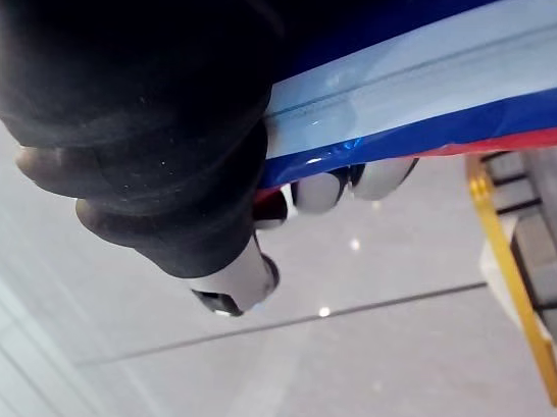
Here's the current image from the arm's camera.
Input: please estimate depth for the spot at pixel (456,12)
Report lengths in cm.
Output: 5.6 centimetres.
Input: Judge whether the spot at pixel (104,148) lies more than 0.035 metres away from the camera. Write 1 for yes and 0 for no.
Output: 1
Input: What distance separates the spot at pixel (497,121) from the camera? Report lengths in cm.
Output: 6.8 centimetres.
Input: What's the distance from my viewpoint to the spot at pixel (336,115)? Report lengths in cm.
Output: 7.5 centimetres.
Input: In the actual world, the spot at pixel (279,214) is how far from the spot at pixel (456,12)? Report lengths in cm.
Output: 9.2 centimetres.
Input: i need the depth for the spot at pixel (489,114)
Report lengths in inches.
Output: 2.6 inches.
